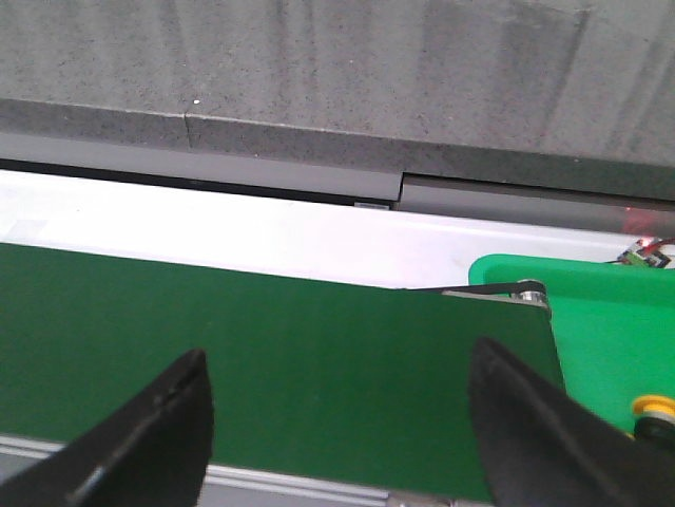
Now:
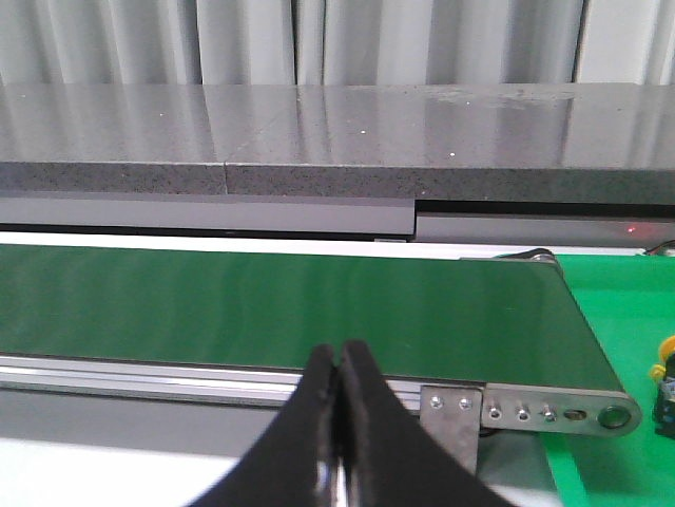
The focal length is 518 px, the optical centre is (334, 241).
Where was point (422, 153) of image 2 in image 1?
[416, 109]
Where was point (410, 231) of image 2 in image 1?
[395, 198]
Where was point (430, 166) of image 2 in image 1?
[424, 138]
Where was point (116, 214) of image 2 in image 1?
[63, 156]
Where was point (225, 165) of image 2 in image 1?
[186, 117]
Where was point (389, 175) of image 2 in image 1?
[376, 145]
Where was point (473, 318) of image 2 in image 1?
[449, 395]
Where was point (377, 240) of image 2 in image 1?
[357, 204]
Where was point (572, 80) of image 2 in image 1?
out of view
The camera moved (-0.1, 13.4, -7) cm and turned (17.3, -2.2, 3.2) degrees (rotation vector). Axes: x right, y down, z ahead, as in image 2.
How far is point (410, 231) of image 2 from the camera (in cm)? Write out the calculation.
Match in image 1: (395, 198)
Lens distortion: small
Corrected for the turn = (395, 198) rotated by (-17.3, 2.2, -3.2) degrees = (419, 352)
Shift in y = 352 - 231 = 121 px
Pixels from centre = 352 - 241 = 111 px
Depth = (focal length * move down - pixels from centre * move ahead) / shift = (518 * 13.4 - 111 * (-7)) / 121 = (6941.2 - (-777)) / 121 = 7718.2 / 121 = 63.8 cm
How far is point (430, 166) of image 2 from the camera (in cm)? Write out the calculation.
Match in image 1: (424, 138)
Lens distortion: small
Corrected for the turn = (424, 138) rotated by (-17.3, 2.2, -3.2) degrees = (442, 290)
Shift in y = 290 - 166 = 124 px
Pixels from centre = 290 - 241 = 49 px
Depth = (focal length * move down - pixels from centre * move ahead) / shift = (518 * 13.4 - 49 * (-7)) / 124 = (6941.2 - (-343)) / 124 = 7284.2 / 124 = 58.7 cm
